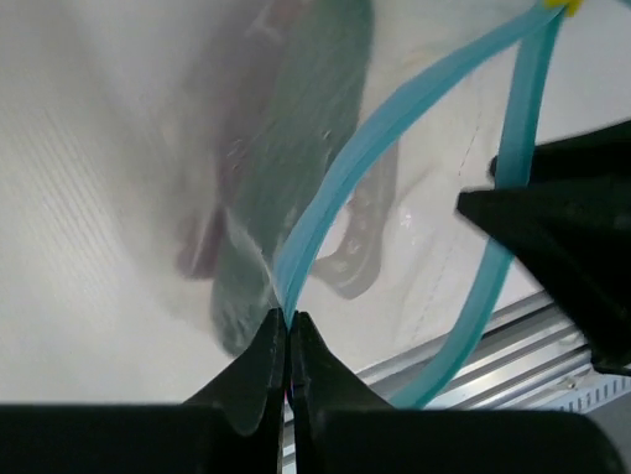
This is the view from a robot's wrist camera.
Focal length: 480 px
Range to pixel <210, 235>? Its depth is about 32.8 cm.
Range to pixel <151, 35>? Its depth is about 28.1 cm.
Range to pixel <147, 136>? Its depth is about 29.7 cm.
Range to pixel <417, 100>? Its depth is about 15.6 cm.
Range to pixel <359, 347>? Its depth is about 39.5 cm.
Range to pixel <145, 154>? Its depth is about 29.9 cm.
